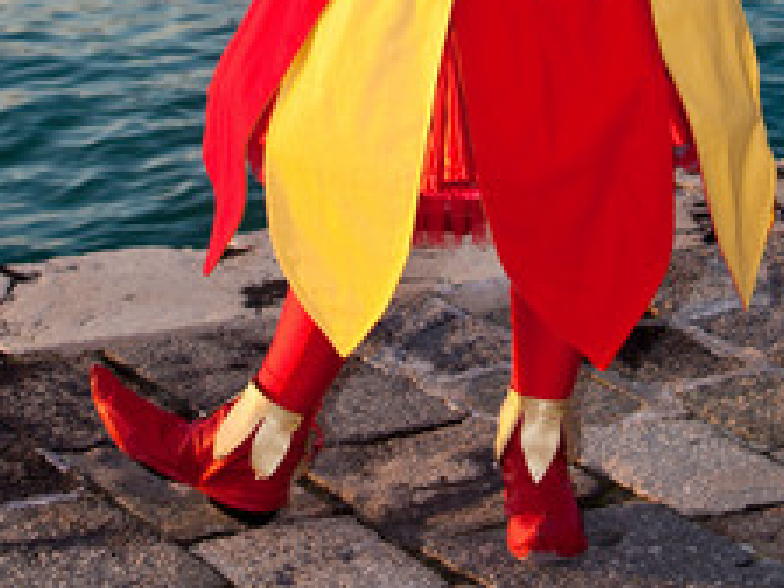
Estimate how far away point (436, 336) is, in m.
3.79
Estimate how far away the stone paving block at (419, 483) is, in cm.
337.1
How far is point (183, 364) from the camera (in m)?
3.74
